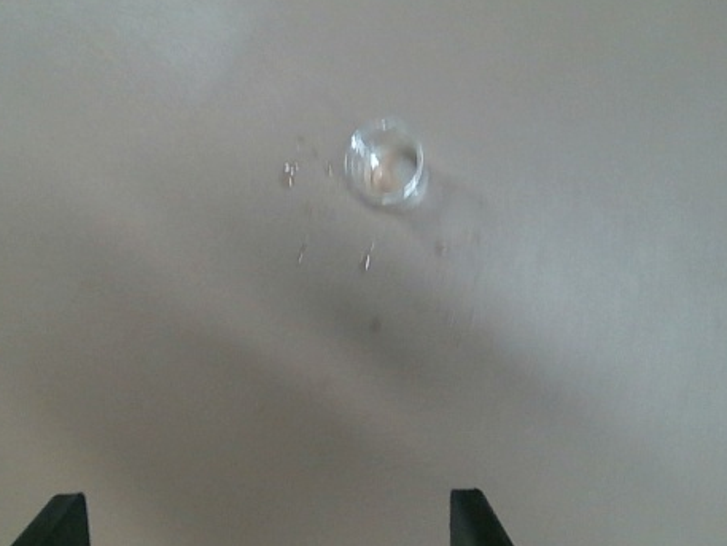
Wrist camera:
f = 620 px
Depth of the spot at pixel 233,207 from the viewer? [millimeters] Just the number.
478
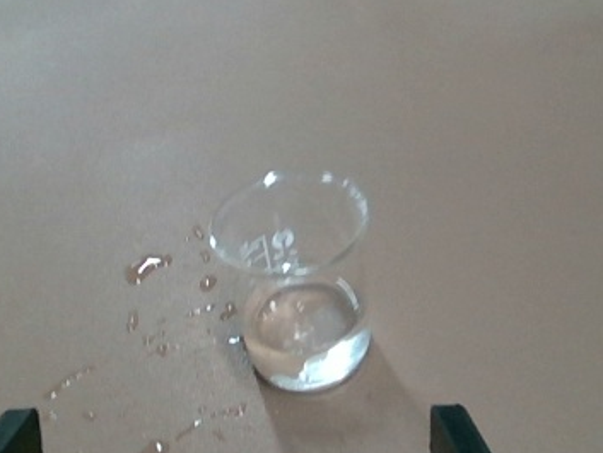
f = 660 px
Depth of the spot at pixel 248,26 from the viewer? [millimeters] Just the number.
462
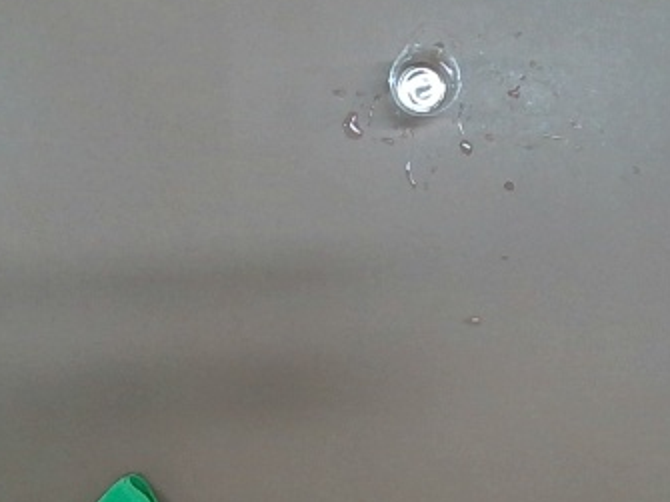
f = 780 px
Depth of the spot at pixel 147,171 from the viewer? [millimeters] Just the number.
625
